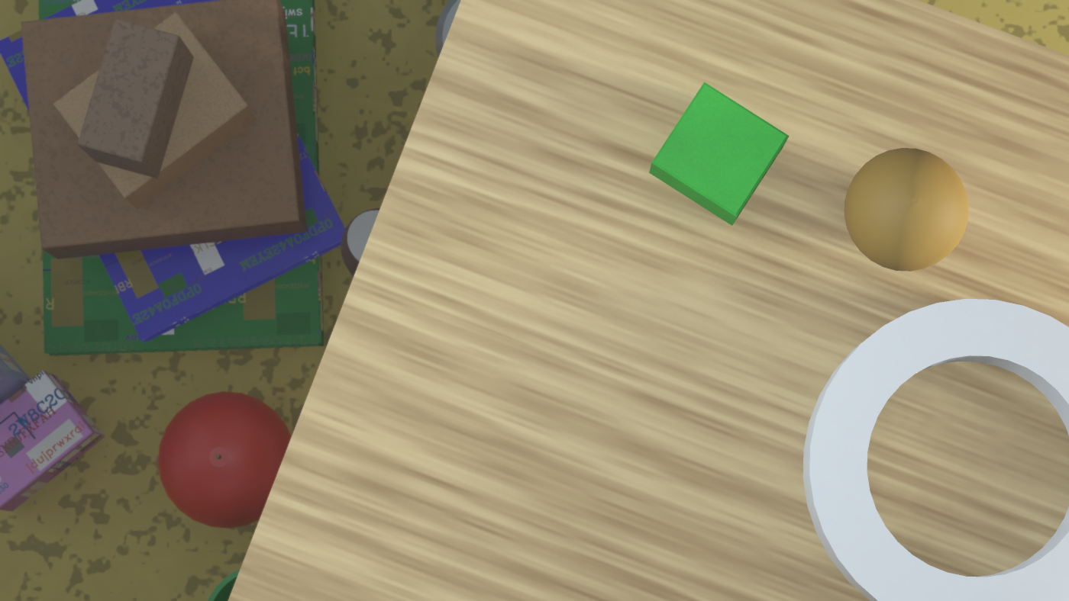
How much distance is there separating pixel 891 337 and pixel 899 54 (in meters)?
0.107

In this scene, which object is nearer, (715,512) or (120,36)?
(715,512)

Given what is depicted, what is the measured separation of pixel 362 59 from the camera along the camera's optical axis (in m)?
1.563

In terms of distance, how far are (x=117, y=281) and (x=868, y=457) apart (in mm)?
688

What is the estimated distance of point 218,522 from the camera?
1.485 meters

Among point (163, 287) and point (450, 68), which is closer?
point (450, 68)

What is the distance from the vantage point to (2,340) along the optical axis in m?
1.547

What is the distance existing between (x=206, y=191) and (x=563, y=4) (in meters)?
0.559

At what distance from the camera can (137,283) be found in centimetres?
151.7

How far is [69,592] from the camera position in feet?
5.024

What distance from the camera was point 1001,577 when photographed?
0.904 m

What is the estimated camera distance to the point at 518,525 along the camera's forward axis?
93.0 cm

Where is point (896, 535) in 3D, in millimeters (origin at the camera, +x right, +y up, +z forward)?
(127, -82, 929)

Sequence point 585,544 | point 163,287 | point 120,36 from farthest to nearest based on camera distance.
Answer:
point 163,287, point 120,36, point 585,544

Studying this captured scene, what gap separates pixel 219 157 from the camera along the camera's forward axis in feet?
4.837

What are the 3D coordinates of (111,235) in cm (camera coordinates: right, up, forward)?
(-23.5, 3.6, 147.0)

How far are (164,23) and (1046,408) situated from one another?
2.160ft

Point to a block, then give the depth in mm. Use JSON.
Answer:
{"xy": [718, 153], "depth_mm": 919}
